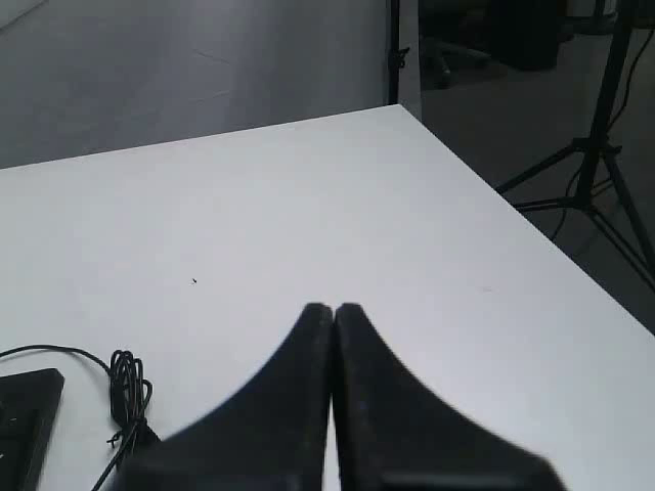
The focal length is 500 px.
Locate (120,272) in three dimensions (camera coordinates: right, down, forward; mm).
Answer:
(-167, 39, 412)

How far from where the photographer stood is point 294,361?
0.09m

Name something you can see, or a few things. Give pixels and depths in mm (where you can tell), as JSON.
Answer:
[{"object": "tripod stand", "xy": [599, 153], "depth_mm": 1108}, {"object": "coiled cable", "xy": [128, 393]}]

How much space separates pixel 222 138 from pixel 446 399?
0.44 m

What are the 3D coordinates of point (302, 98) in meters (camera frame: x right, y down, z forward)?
(-0.049, -0.256, 1.029)

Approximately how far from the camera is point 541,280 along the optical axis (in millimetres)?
358

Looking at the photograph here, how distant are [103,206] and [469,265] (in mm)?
356

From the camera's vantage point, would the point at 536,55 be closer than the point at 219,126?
No

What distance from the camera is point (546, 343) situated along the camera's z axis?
0.31 m

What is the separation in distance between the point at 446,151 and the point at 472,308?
9.54 inches

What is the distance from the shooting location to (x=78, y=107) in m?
0.89

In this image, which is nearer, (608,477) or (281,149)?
(608,477)

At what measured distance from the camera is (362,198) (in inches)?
18.64

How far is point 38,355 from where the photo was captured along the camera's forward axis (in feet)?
1.14

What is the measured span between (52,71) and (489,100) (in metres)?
1.85

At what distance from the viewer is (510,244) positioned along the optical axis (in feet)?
1.30

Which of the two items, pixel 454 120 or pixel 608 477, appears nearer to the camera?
pixel 608 477

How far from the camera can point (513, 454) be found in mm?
56
